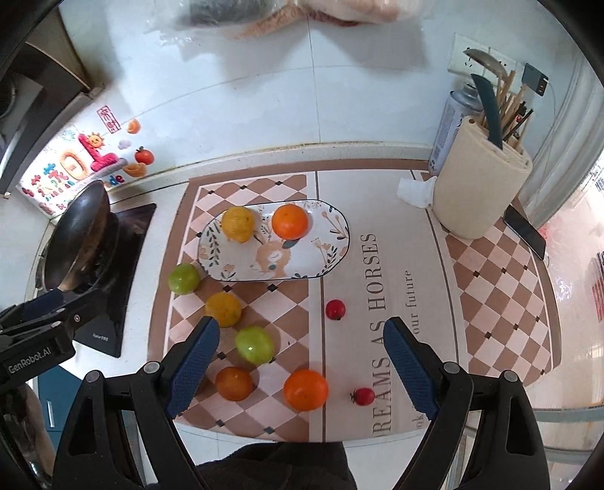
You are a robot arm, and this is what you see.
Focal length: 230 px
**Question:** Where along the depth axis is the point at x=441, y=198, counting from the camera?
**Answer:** 37.8 centimeters, roughly.

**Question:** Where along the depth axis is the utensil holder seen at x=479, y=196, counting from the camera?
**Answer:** 29.3 centimeters, roughly.

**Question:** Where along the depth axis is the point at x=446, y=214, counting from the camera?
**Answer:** 37.9 centimeters, roughly.

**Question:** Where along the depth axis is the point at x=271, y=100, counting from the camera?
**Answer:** 38.0 centimeters, roughly.

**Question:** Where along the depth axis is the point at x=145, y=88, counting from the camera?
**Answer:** 29.7 centimeters, roughly.

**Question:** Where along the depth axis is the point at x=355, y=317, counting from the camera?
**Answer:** 35.3 centimeters, roughly.

